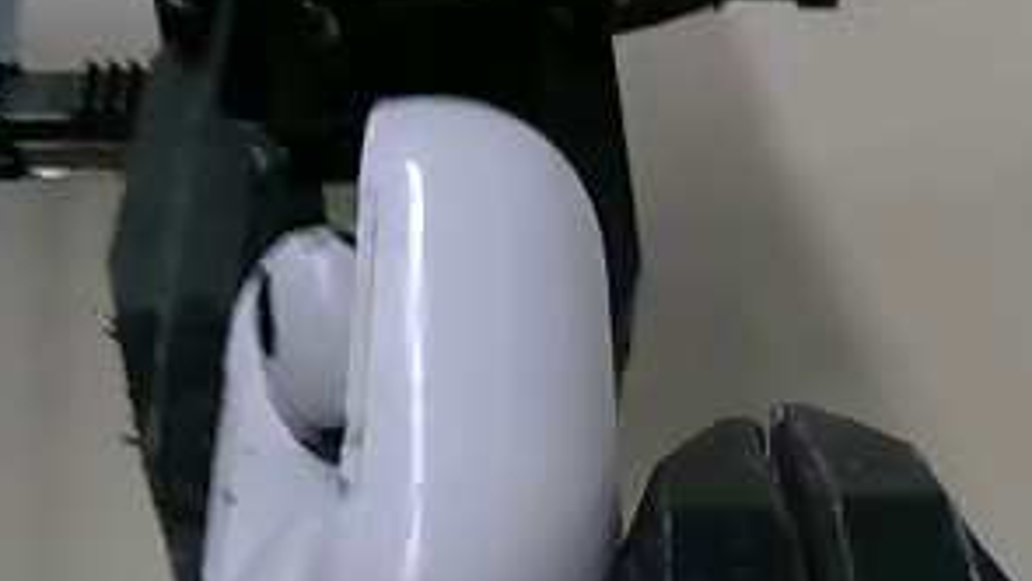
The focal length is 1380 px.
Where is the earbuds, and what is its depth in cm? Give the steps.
Pixel: (292, 334)
Endpoints: (294, 435), (312, 229)
Size in pixels = sqrt((312 - 294)^2 + (435 - 229)^2) = 207 px
Real size ≈ 1.4 cm
Depth = focal length * real size / size in pixels = 1380 * 1.4 / 207 = 9.3 cm
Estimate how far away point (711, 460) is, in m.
0.08
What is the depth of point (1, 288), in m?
0.30
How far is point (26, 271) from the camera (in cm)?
29.8
